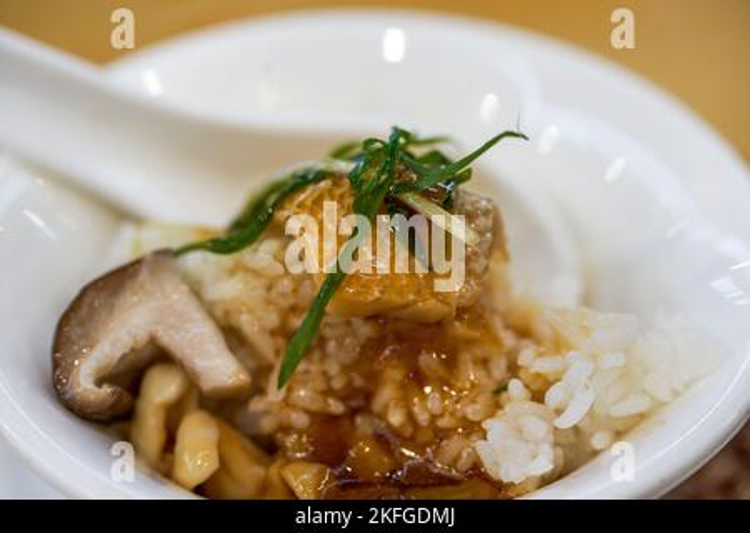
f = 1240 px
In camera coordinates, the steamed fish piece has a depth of 0.188 meters.
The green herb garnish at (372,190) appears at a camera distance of 0.191 meters.
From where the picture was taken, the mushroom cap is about 0.197 meters away.
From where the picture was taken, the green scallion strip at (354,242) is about 0.188 meters away.
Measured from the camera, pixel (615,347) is 0.194 meters away.
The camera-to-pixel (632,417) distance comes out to 0.191 meters.
